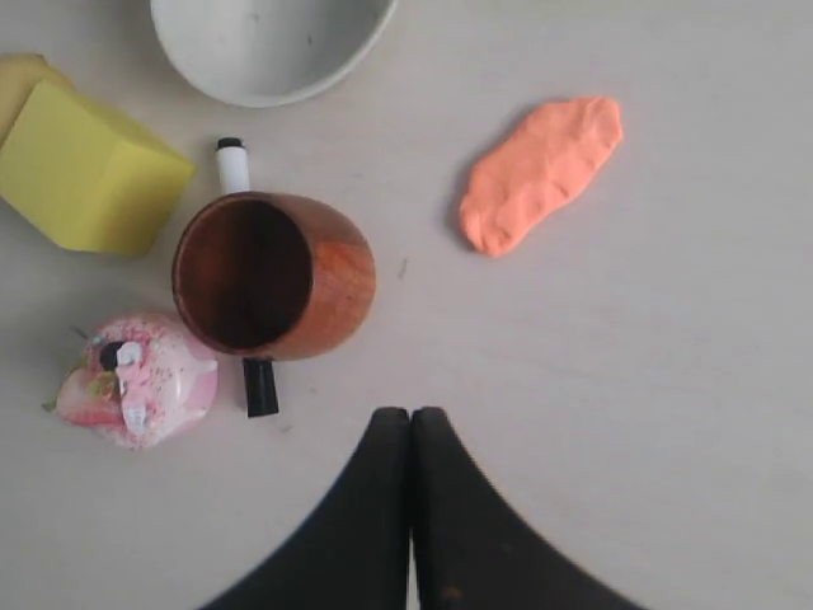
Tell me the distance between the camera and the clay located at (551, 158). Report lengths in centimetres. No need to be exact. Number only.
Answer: 29
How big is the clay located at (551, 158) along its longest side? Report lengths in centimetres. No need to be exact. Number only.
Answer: 9
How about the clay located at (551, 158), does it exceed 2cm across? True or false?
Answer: True.
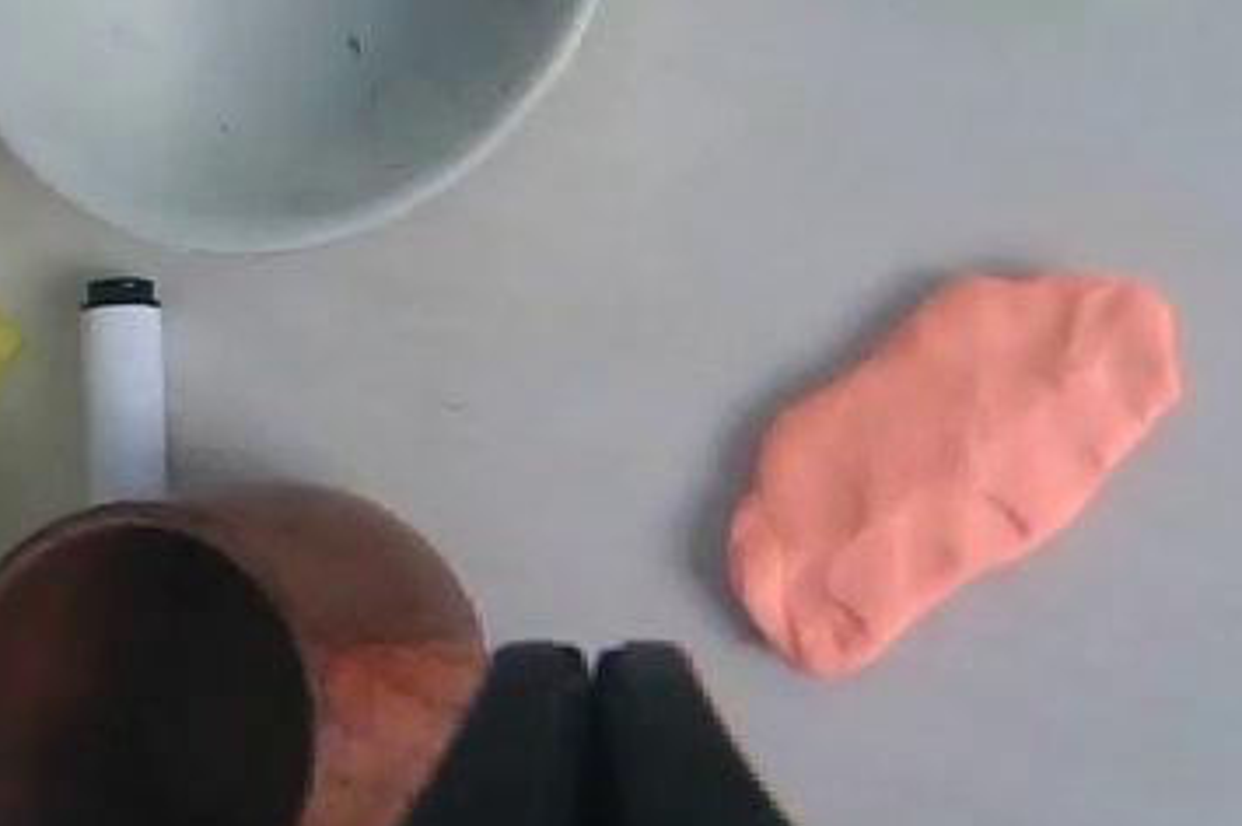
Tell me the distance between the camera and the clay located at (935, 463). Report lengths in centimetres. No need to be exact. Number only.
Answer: 29
